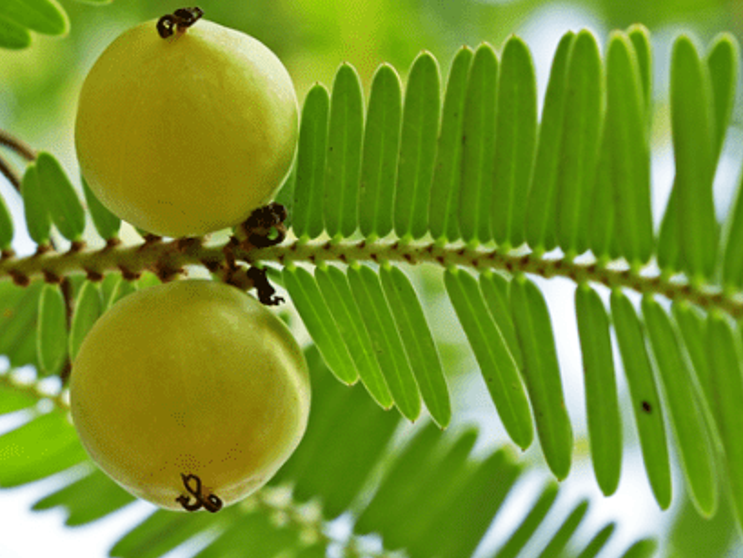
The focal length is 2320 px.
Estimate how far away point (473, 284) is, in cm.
23.3
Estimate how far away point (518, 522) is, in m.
0.297
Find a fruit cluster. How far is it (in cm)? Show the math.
Location: (186, 338)
Endpoints: (182, 8), (191, 509)
Apparent size = √((191 − 182)² + (509 − 8)²) = 501 px
Real size ≈ 4.6 cm
Distance from the camera = focal length × real size / apparent size = 2320 × 4.6 / 501 = 21.3 cm
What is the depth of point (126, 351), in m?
0.211
